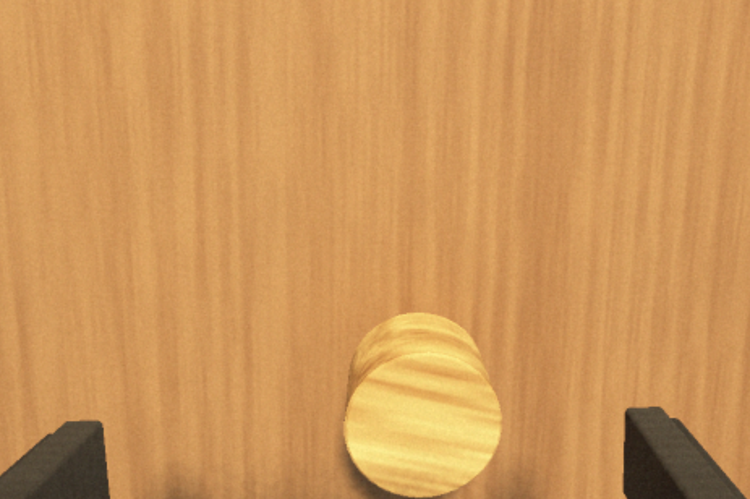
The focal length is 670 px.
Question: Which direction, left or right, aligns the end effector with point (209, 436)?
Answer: left

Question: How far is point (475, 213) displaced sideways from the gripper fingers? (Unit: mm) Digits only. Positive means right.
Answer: 26

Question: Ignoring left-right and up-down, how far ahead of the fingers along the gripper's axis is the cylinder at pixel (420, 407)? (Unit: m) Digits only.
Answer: 0.05

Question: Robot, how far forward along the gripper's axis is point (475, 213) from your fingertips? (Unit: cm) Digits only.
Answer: 8

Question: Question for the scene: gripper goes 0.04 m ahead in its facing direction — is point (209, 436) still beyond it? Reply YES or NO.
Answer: YES

